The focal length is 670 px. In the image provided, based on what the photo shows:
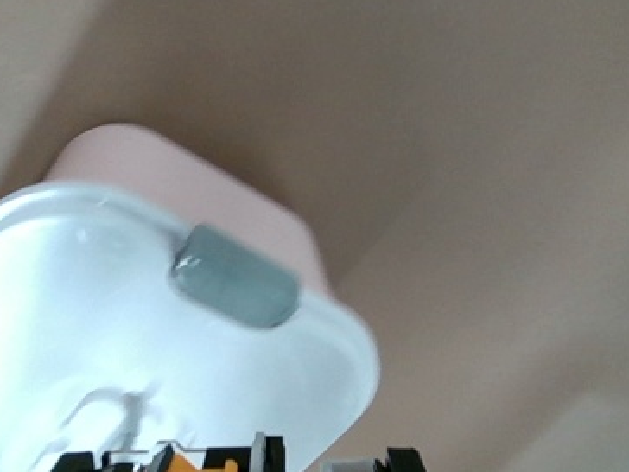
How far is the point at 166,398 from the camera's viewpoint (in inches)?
14.53

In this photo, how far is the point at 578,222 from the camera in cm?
52.1

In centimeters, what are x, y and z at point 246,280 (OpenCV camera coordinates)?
(-3.3, 2.2, 32.4)

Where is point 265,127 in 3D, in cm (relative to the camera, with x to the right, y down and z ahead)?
(-3.4, -7.4, 45.2)

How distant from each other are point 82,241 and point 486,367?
0.41 m

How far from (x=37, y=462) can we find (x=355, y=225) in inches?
10.53

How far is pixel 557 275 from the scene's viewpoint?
55.0 cm

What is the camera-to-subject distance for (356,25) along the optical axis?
42.0 centimetres

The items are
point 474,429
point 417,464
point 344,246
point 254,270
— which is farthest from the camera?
point 474,429

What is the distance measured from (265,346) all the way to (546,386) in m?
0.37

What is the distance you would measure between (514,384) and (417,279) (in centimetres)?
16.1

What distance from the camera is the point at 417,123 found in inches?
18.20

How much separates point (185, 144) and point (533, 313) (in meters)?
0.32

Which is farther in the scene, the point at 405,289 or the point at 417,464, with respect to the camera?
the point at 405,289

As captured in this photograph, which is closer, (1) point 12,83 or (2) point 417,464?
(2) point 417,464

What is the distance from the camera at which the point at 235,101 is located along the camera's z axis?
17.30 inches

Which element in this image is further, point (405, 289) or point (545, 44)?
point (405, 289)

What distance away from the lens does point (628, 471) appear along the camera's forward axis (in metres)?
0.71

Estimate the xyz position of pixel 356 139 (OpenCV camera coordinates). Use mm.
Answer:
(29, -67, 464)

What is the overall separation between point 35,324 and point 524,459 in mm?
526

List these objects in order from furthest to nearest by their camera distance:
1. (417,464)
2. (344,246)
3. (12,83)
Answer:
(344,246) → (12,83) → (417,464)

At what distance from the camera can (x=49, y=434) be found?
0.38 m

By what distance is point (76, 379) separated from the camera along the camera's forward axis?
0.35 meters
